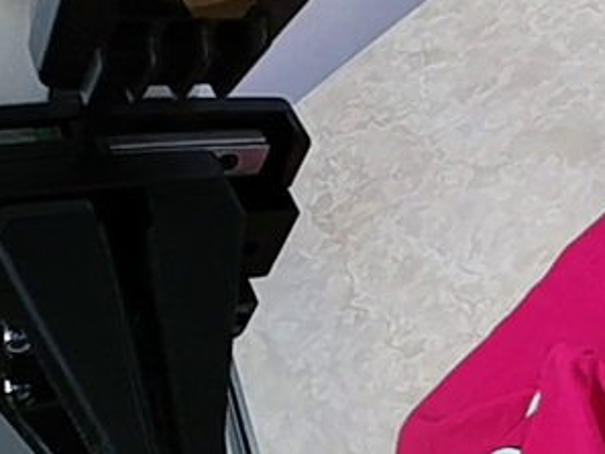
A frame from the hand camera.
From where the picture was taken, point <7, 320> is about 120 mm away.
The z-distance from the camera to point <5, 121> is 134 mm.
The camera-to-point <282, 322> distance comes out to 579 mm.
